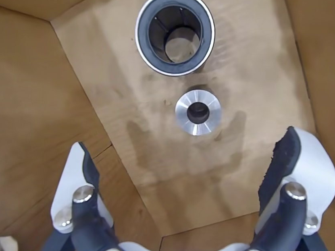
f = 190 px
the metal bushing at (198, 112) width, estimated: 4 cm
the metal bushing at (198, 112) ↔ the black-rimmed cylinder at (175, 31) distance: 8 cm
